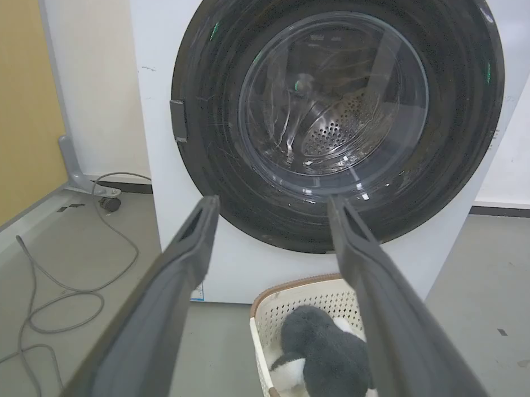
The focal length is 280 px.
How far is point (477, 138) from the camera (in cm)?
41.9
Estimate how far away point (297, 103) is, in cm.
47.9
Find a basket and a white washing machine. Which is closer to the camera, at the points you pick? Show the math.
Basket: at (322, 291), depth ≈ 59.9 cm
White washing machine: at (325, 93), depth ≈ 46.8 cm
Compare the depths: 46.8 < 59.9
Closer to the camera: white washing machine
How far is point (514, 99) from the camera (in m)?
0.431
